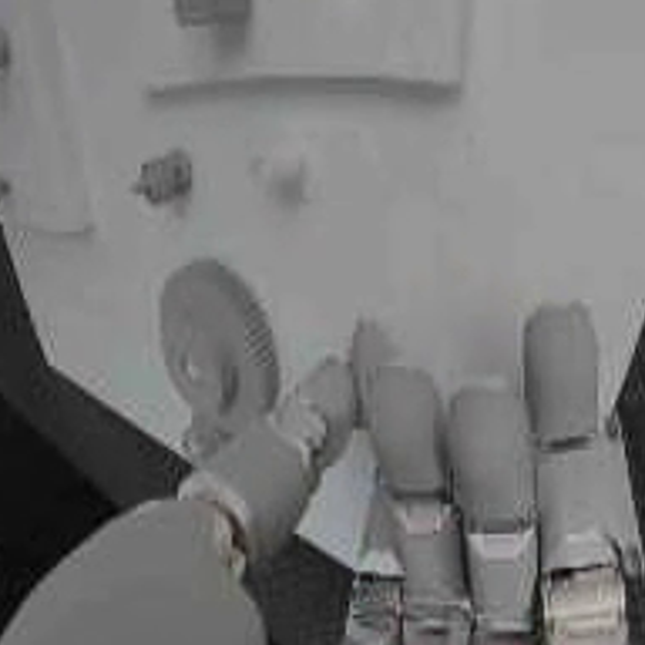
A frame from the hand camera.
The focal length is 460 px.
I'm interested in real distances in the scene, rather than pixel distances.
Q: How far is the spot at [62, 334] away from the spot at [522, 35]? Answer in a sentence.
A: A string stretched from the spot at [62, 334] to the spot at [522, 35] would measure 30.0cm.
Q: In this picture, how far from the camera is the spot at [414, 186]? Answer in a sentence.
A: The depth at the spot at [414, 186] is 11.9cm.
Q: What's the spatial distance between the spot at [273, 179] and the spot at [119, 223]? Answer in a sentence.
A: The spot at [273, 179] and the spot at [119, 223] sit about 10.5cm from each other.
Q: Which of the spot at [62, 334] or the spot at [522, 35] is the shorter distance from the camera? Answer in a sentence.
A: The spot at [62, 334] and the spot at [522, 35] differ in depth, and the closer of them is the spot at [522, 35].
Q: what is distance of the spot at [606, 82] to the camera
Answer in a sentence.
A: The spot at [606, 82] is at a depth of 8.6cm.
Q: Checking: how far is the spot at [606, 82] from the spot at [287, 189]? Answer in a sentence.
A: Taking depth into account, the spot at [606, 82] and the spot at [287, 189] are 8.9cm apart.
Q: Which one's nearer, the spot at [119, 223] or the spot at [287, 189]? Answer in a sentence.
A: Of the spot at [119, 223] and the spot at [287, 189], nearest the camera position is the spot at [287, 189].
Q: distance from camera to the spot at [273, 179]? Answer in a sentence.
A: Looking through the camera, the spot at [273, 179] is about 12.4cm away.
